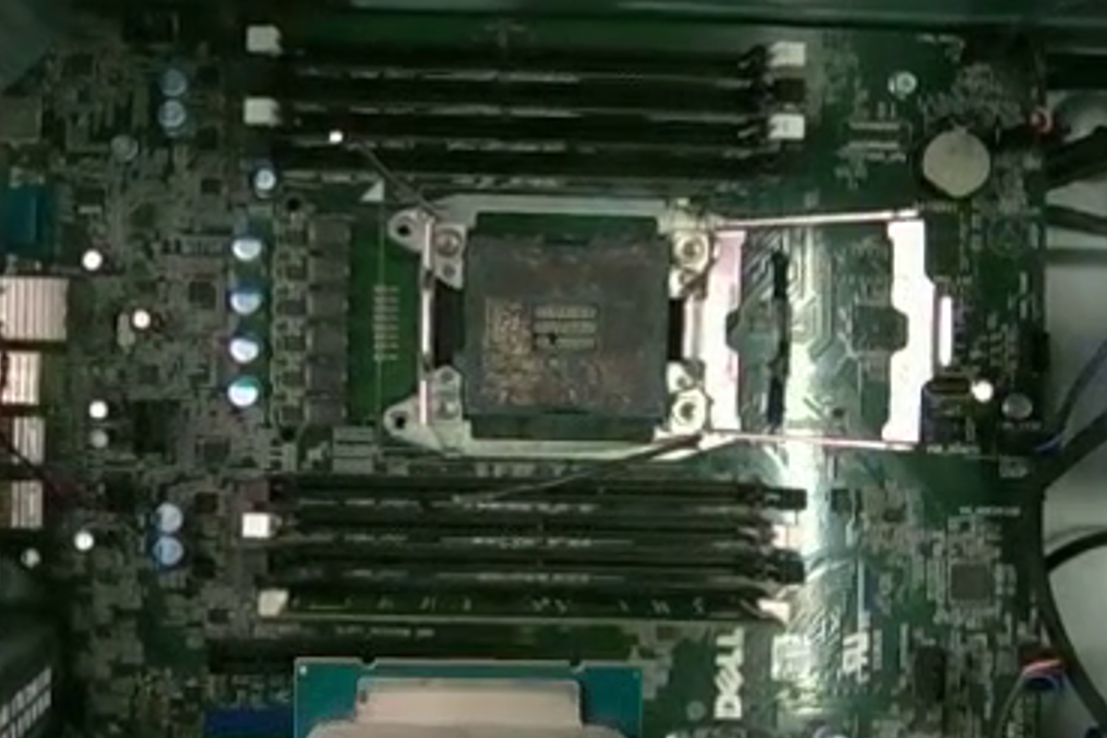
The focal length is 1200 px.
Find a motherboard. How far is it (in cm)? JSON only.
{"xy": [493, 340], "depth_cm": 34.3}
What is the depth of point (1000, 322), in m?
0.351
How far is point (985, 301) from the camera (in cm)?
35.1
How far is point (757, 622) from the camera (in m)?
0.337
